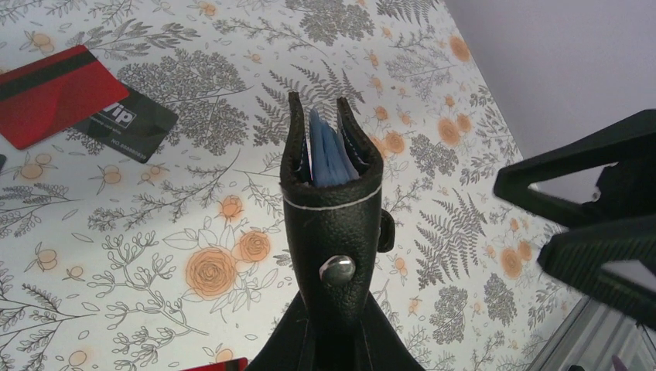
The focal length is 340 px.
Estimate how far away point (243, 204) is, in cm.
29.6
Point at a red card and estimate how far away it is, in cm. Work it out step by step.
Pixel: (60, 88)
Edge pixels: (39, 60), (70, 125)
Size in pixels = √((70 - 39)² + (125 - 60)²) = 72 px
Real size ≈ 5.6 cm
Depth = focal length · real size / size in pixels = 340 · 5.6 / 72 = 26.4 cm
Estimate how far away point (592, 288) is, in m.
0.11
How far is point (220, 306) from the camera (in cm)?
26.3
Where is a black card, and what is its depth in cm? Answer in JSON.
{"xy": [131, 127], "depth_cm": 26.9}
